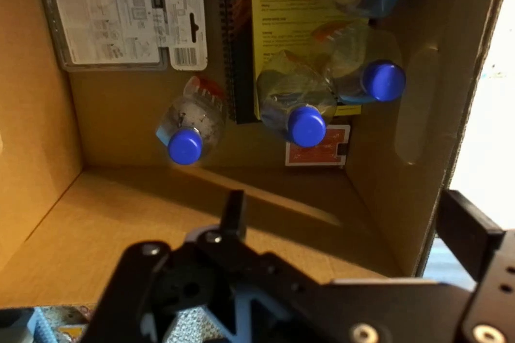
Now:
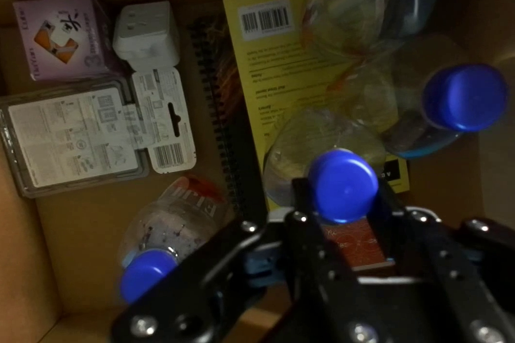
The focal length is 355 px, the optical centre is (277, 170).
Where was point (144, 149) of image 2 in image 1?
[166, 47]
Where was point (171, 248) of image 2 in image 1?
[197, 129]
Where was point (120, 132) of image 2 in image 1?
[148, 30]
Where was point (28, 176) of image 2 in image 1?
[68, 53]
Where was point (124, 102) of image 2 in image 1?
[154, 5]
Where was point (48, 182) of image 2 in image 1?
[84, 61]
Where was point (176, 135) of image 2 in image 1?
[193, 41]
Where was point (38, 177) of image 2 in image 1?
[77, 56]
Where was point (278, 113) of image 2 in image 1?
[276, 39]
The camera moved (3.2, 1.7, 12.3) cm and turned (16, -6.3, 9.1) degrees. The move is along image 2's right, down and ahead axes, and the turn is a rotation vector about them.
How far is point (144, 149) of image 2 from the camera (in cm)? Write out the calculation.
Same point in image 1: (166, 47)
Lens distortion: small
Without the rotation = (166, 47) rotated by (-16, 6.3, -9.1) degrees = (203, 167)
Disparity in x = 203 - 144 = 59 px
Pixels from centre = 203 - 277 = -74 px
Depth = (focal length × move right - pixels from centre × move ahead) / disparity = (355 × 3.2 - (-74) × 12.3) / 59 = (1136 - (-910.2)) / 59 = 2046.2 / 59 = 34.7 cm
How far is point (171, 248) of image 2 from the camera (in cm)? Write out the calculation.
Same point in image 1: (197, 129)
Lens distortion: small
Without the rotation = (197, 129) rotated by (-16, 6.3, -9.1) degrees = (239, 238)
Disparity in x = 239 - 171 = 68 px
Pixels from centre = 239 - 277 = -38 px
Depth = (focal length × move right - pixels from centre × move ahead) / disparity = (355 × 3.2 - (-38) × 12.3) / 68 = (1136 - (-467.4)) / 68 = 1603.4 / 68 = 23.6 cm
